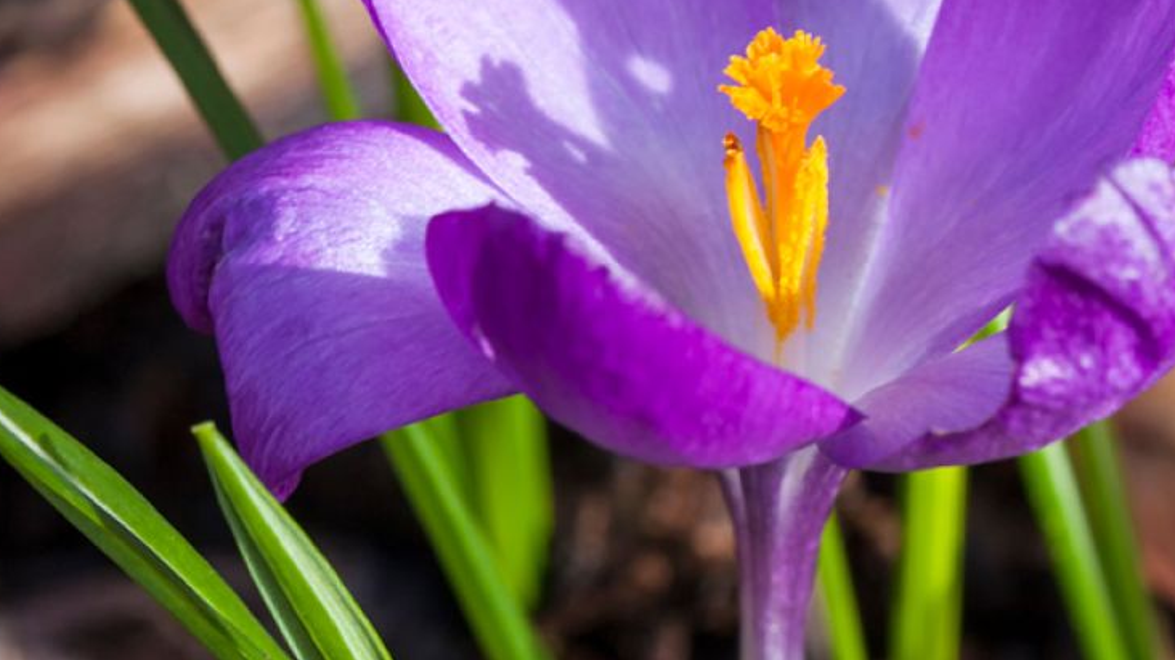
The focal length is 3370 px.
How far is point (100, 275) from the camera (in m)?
0.285
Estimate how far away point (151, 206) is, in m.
0.288
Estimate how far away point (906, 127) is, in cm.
18.1
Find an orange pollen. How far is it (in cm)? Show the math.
Location: (784, 171)
Opposite edges: (774, 29), (784, 341)
Span in the image = √((784 - 774)² + (341 - 29)²) = 312 px
Physical span ≈ 1.6 cm
Distance from the camera = focal length · physical span / span in the image = 3370 · 1.6 / 312 = 17.3 cm
